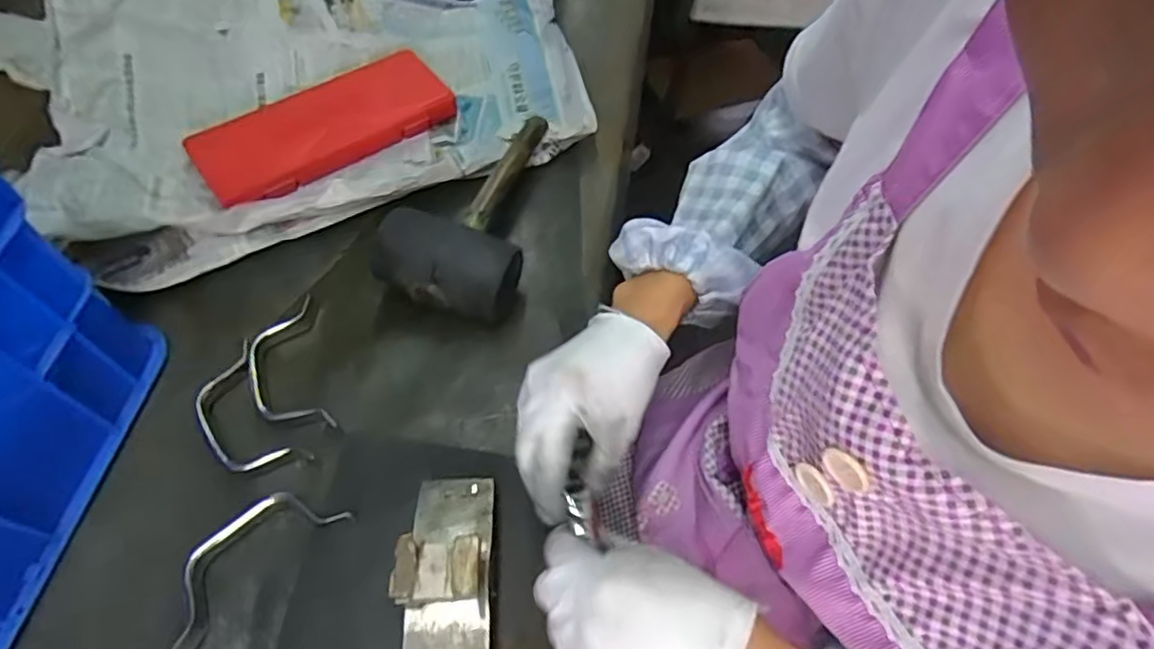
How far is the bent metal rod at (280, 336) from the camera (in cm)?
50.7
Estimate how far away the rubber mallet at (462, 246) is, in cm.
57.6
